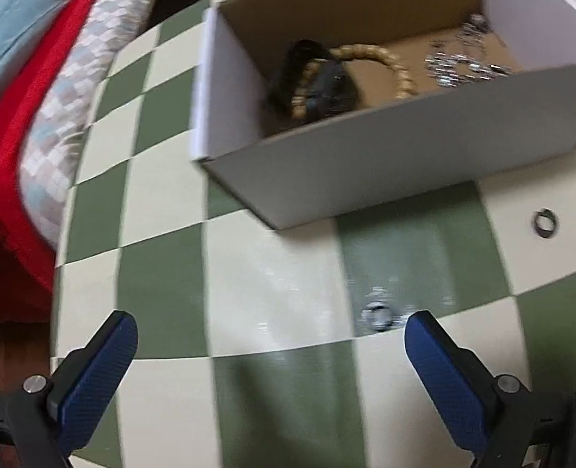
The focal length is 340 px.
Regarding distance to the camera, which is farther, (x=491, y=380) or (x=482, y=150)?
(x=482, y=150)

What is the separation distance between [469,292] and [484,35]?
171mm

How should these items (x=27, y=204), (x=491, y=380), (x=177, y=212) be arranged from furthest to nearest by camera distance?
(x=27, y=204)
(x=177, y=212)
(x=491, y=380)

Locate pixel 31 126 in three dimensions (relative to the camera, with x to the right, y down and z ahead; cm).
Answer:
(-33.0, -13.5, 32.1)

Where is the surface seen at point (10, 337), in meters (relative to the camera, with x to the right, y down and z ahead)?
(-1.122, 0.446, 0.961)

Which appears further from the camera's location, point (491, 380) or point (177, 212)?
point (177, 212)

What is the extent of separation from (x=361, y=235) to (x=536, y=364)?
0.107 meters

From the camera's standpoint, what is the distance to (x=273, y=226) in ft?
0.564

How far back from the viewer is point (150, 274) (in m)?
0.199

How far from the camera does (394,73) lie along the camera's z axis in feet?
0.598

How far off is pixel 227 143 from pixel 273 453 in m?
0.146

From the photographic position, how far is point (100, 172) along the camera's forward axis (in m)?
0.262

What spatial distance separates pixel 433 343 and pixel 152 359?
15.7 cm

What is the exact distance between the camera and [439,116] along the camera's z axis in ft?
0.333

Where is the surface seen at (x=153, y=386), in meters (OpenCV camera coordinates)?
(-0.078, 0.091, 0.171)

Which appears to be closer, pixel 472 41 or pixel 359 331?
pixel 359 331

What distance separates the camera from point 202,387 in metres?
0.161

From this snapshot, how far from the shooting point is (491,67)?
0.159 metres

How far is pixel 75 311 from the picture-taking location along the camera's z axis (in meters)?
0.216

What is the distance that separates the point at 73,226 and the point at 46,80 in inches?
11.72

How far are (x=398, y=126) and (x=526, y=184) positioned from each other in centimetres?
8.7

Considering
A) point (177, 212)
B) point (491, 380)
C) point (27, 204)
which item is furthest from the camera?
point (27, 204)

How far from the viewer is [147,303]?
0.632 ft
